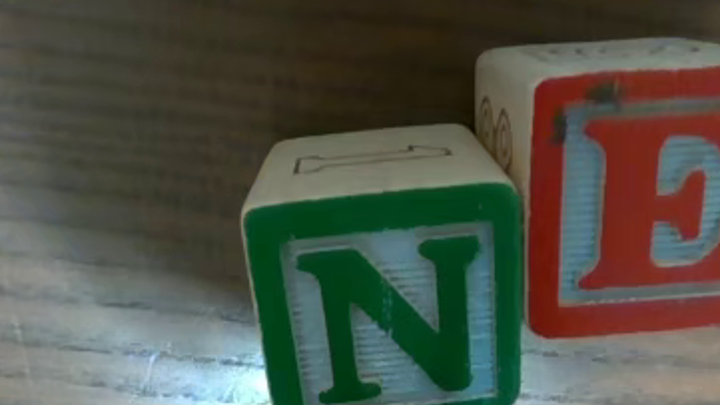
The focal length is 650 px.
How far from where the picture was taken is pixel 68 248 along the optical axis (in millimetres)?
101

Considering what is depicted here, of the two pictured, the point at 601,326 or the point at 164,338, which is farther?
the point at 164,338

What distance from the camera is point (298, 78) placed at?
9.3cm

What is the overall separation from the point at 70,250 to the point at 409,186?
6.1 centimetres

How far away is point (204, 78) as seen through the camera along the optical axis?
93mm

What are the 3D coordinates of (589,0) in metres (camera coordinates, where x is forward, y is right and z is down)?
(0.090, 0.032, -0.028)

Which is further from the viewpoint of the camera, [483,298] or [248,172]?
[248,172]

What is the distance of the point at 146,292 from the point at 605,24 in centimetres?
8.0

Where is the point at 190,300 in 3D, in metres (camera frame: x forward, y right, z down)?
(0.104, -0.027, 0.016)

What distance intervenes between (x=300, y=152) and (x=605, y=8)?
0.05 m

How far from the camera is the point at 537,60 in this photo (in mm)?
74

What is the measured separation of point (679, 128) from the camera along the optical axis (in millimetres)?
65

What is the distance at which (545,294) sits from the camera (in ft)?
0.23

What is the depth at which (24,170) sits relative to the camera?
0.318 ft

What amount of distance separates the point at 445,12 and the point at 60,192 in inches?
2.43

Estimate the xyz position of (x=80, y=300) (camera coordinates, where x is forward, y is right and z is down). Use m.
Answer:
(0.103, -0.044, 0.016)

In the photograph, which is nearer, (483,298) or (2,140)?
(483,298)

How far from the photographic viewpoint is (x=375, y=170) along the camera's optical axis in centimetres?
7.4

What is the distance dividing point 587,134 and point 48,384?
3.69 inches

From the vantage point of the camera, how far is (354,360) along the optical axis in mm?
72

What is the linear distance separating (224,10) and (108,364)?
0.196 ft
